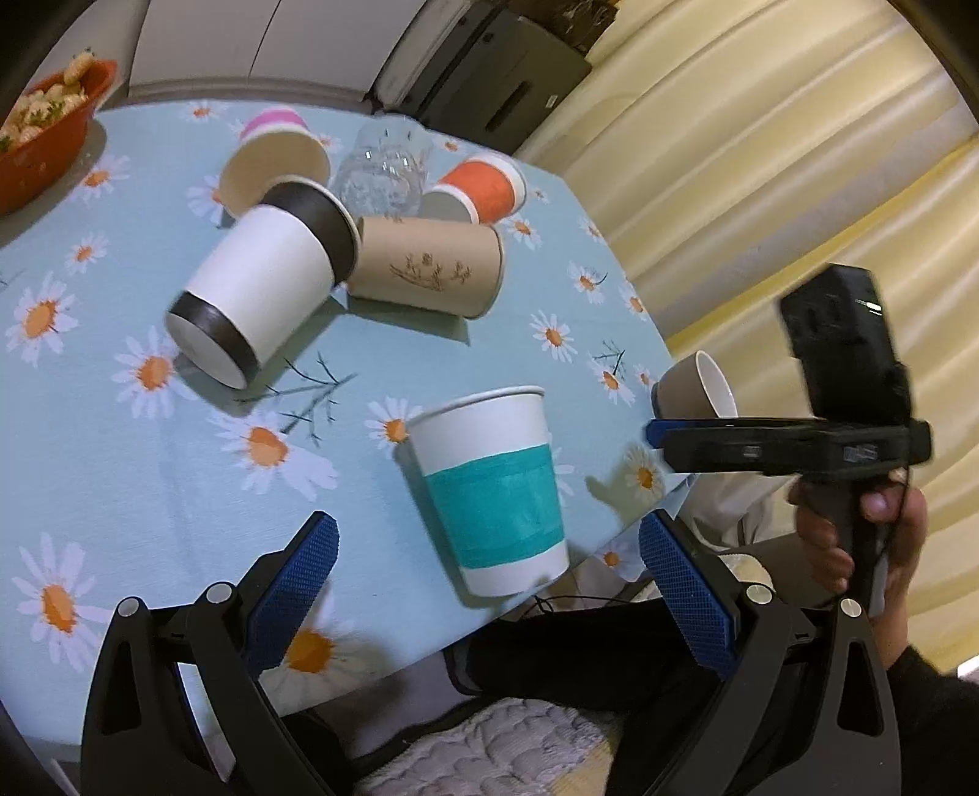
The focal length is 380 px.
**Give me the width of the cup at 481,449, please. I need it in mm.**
Approximately 57 millimetres.

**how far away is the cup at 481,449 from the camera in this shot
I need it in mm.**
Approximately 157 millimetres.

